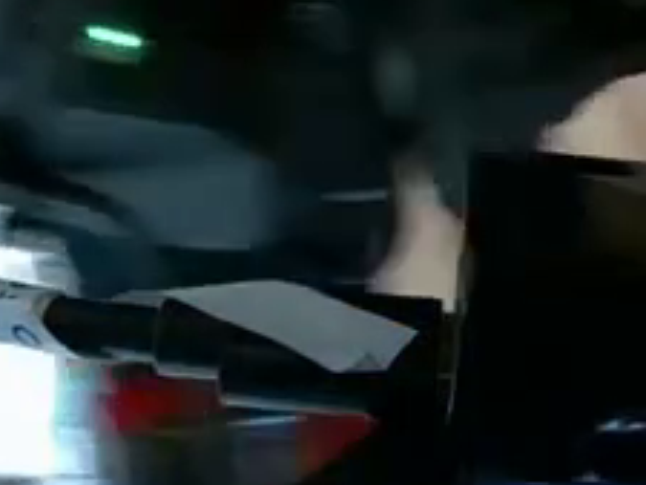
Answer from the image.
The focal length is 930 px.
Can you tell how far the spot at (386, 4) is from the camera (mm)? Number only. -> 235
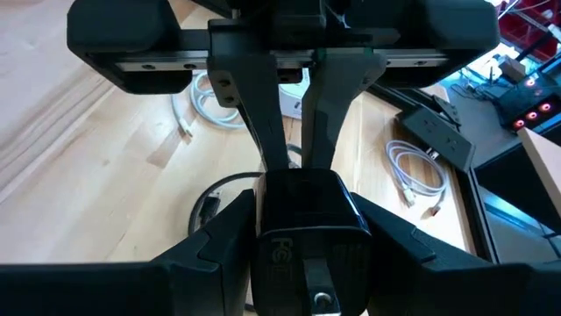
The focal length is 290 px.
Can you tell how far the spot at (552, 180) is from the camera (mm)? Number only. -> 782
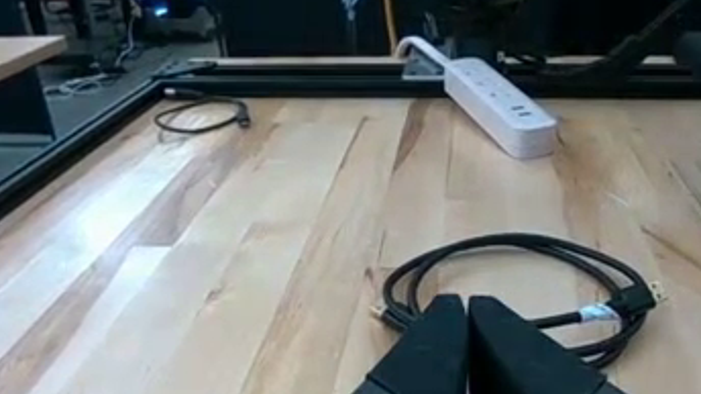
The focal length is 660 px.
Can you tell how far the spot at (404, 50) is from the camera (mm)? Number only. -> 857
